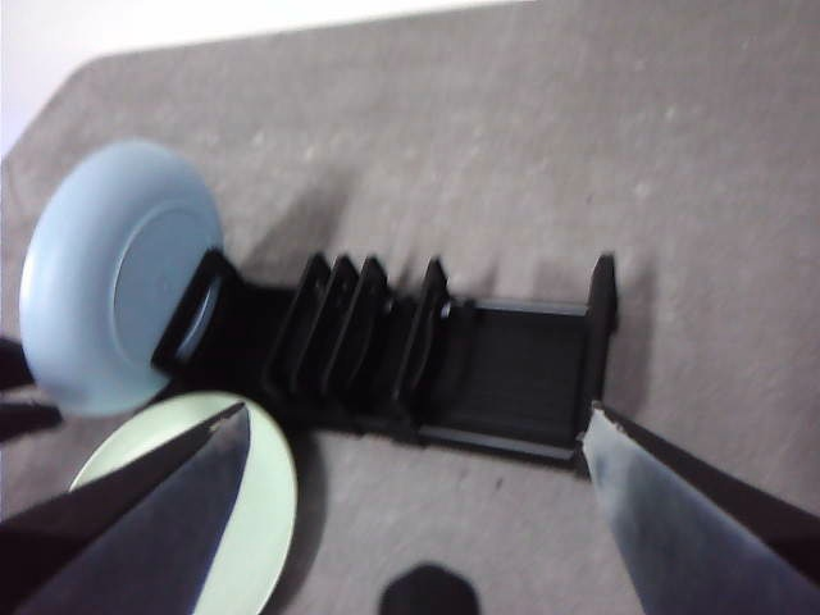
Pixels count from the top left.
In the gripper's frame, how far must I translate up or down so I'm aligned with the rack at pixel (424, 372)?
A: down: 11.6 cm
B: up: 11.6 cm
A

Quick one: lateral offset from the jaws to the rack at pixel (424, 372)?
right: 0.4 cm

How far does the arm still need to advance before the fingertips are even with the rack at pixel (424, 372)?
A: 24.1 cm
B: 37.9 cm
A

